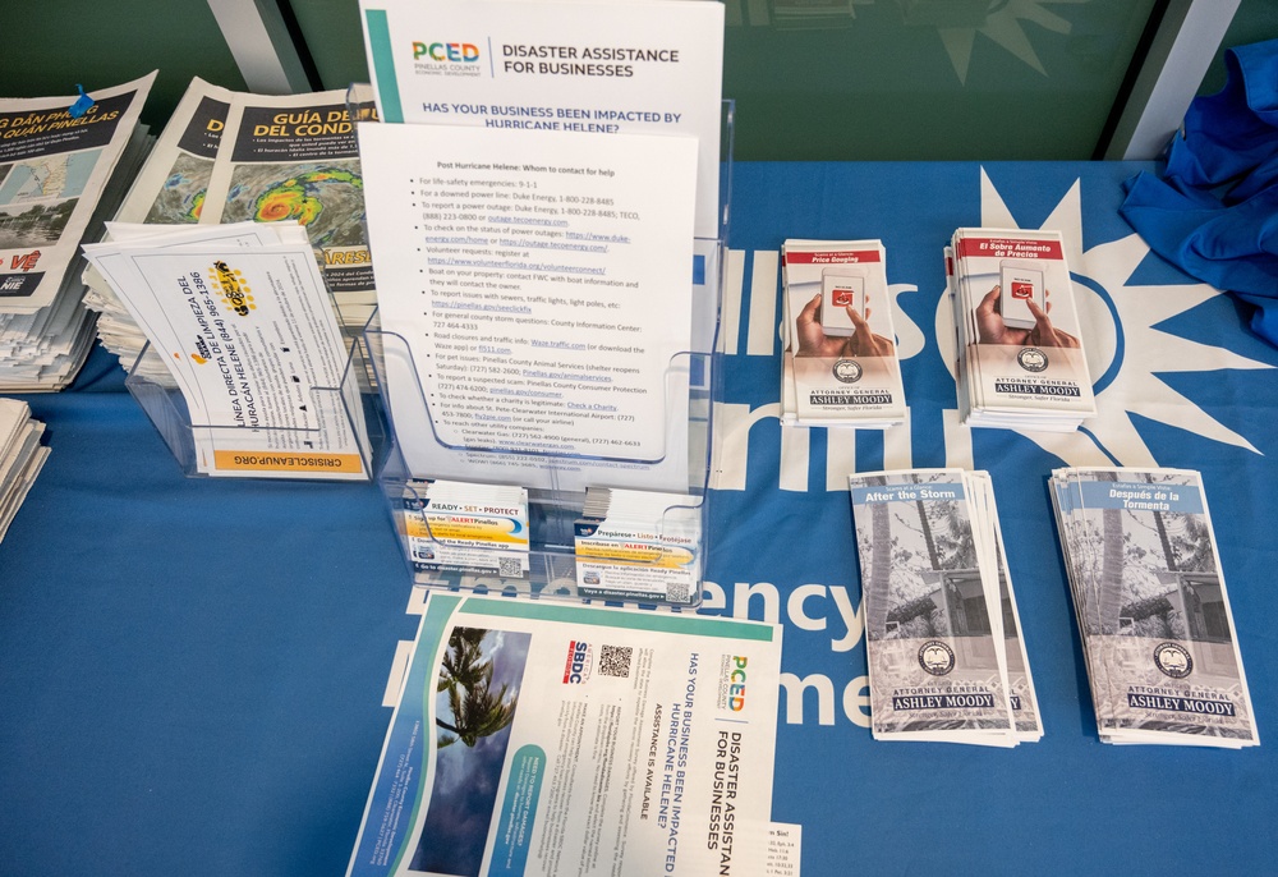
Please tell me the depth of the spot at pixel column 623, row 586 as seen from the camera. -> Around 89.4 centimetres.
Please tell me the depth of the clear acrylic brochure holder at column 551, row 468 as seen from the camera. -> Around 88.1 centimetres.
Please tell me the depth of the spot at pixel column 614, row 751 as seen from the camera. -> Around 84.7 centimetres.
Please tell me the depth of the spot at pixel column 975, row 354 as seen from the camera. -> Around 98.7 centimetres.
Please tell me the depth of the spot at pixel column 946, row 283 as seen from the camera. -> Around 106.7 centimetres.
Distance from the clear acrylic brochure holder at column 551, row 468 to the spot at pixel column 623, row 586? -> Around 9.5 centimetres.
